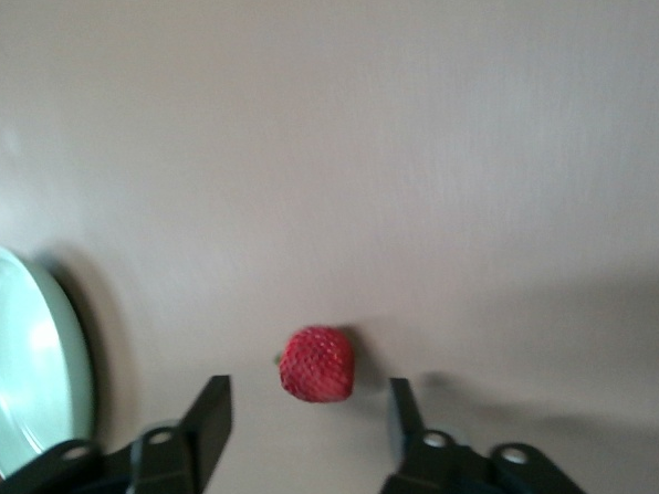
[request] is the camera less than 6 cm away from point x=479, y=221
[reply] No.
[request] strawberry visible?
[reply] Yes.
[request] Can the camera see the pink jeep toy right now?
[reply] No.
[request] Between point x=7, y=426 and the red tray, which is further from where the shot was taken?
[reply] I'd need a view that shows the red tray, and this one doesn't.
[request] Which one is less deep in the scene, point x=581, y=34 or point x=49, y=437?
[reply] Point x=581, y=34 is nearer the lens.
